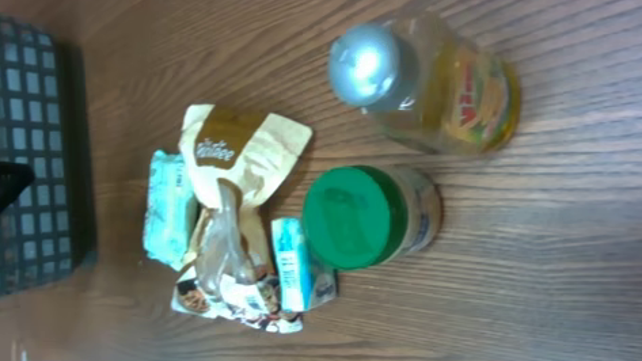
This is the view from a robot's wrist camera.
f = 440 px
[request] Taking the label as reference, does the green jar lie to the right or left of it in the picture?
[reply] left
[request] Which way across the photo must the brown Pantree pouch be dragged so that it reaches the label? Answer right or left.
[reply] right
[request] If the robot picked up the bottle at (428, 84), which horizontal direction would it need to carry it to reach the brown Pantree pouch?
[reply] left
